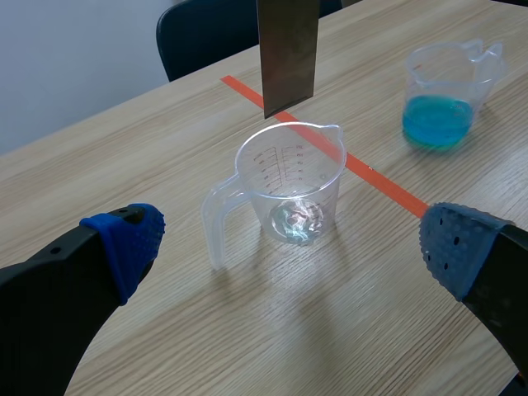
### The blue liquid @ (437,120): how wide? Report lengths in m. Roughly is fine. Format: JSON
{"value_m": 0.07}

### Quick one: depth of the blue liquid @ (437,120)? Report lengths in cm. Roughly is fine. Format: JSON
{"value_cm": 36}

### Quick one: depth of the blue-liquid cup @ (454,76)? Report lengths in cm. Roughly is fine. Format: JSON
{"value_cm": 39}

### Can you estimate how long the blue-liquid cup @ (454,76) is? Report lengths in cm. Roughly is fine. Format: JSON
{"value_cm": 11}

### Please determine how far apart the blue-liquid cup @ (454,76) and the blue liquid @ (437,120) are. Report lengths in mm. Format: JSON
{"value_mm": 75}

